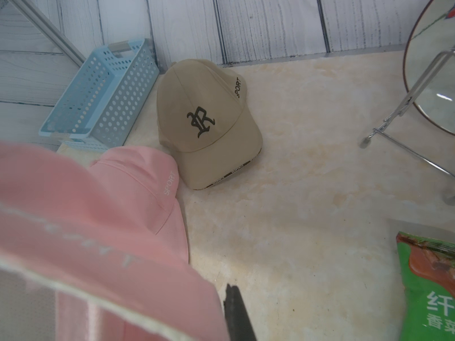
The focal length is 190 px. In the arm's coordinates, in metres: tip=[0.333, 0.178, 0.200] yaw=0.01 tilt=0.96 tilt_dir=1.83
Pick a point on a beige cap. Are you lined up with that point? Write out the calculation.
Beige cap: at (204, 123)
Spot straight below the gripper: (268, 285)
Gap right in the image ~ -0.078 m
Gap up in the image ~ 0.227 m
Image right, in the arm's axes = (cos(yaw), sin(yaw)) = (cos(0.01), sin(0.01)) = (1.000, 0.010)
Image up, in the arm's axes = (-sin(yaw), cos(yaw)) = (-0.010, 1.000)
Move = gap right * image right + gap up * image up = -0.078 * (1.000, 0.010) + 0.227 * (-0.010, 1.000) = (-0.080, 0.226) m
Target = tip + move = (0.333, 0.178) + (-0.080, 0.226) = (0.253, 0.404) m
Length of the move = sqrt((-0.080)**2 + 0.226**2) = 0.240 m
Lined up (within 0.02 m)? 0.240 >= 0.02, so no
